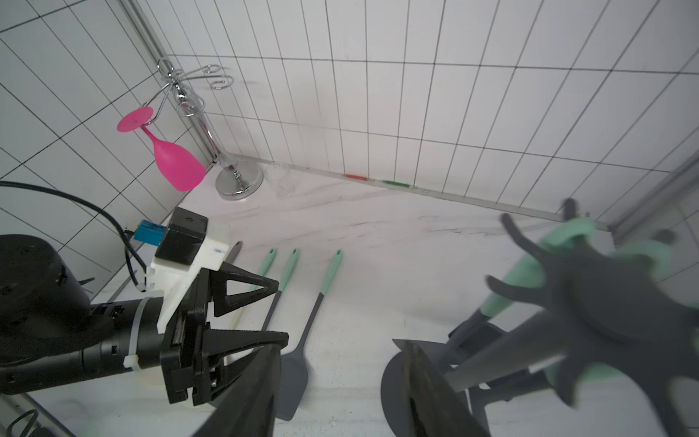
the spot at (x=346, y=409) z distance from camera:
0.414 metres.
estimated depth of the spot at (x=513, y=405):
0.390 metres.
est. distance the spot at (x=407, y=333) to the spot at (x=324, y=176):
0.466 metres.
